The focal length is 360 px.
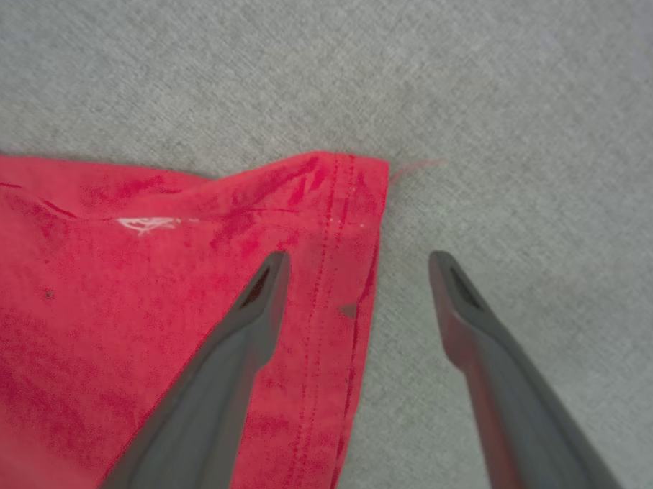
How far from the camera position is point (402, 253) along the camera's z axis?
0.14 meters

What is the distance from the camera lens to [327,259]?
13.1cm

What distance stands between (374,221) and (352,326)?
0.04 m

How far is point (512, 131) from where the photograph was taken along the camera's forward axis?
12.8 cm

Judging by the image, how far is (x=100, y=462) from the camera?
0.492ft

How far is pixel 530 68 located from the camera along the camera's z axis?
12.5 cm

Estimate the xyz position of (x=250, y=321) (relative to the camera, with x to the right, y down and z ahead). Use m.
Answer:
(-0.017, 0.017, 0.080)

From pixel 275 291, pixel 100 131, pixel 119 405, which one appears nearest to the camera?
pixel 275 291

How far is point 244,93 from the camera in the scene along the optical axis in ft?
0.40

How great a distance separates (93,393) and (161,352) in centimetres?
3.3

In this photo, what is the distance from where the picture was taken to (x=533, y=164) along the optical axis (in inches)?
5.14

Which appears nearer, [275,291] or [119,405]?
[275,291]

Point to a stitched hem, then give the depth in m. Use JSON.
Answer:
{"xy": [335, 273], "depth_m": 0.133}

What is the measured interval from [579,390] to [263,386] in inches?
5.57

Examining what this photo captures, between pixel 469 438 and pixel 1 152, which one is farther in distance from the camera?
pixel 469 438

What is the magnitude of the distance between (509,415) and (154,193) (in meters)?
0.12

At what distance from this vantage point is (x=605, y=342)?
14.7 cm

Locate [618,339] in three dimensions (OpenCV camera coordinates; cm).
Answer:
(13.2, 4.3, 14.7)
